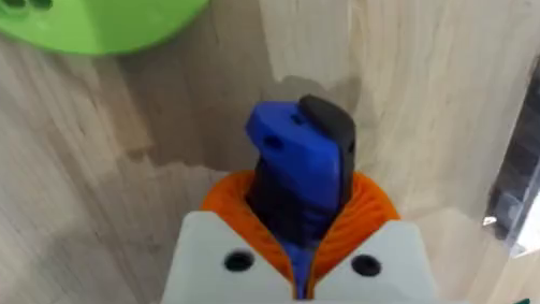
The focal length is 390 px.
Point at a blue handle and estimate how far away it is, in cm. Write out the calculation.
Position in the image: (301, 168)
Opposite edges: (246, 196), (350, 196)
Apparent size = 350 - 246 = 104 px
Physical size ≈ 4.6 cm
Distance = focal length × physical size / apparent size = 390 × 4.6 / 104 = 17.2 cm
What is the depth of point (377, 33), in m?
0.19
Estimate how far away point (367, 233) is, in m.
0.16
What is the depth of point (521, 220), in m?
0.28
